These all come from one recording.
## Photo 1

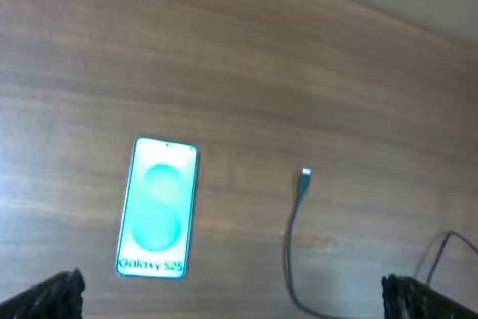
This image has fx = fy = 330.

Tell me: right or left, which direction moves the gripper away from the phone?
right

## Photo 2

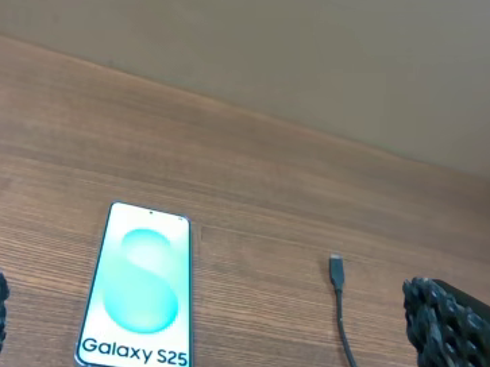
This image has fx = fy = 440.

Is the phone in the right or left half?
left

